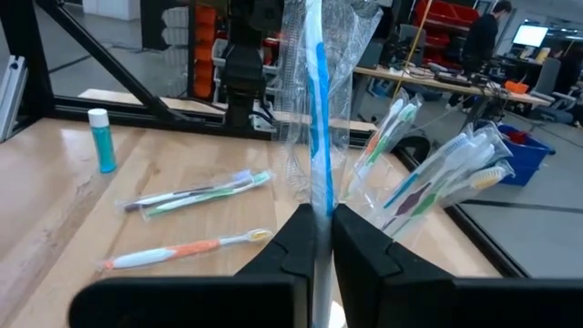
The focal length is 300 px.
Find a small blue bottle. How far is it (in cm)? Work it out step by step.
Location: (97, 114)
Edges: (96, 108), (108, 172)
Span in pixels = sqrt((108 - 96)^2 + (172 - 108)^2) = 65 px
Physical span ≈ 9.4 cm
Depth = focal length * physical span / span in pixels = 300 * 9.4 / 65 = 43.4 cm
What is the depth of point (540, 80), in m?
3.43
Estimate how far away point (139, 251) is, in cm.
32.3
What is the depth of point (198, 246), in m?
0.34
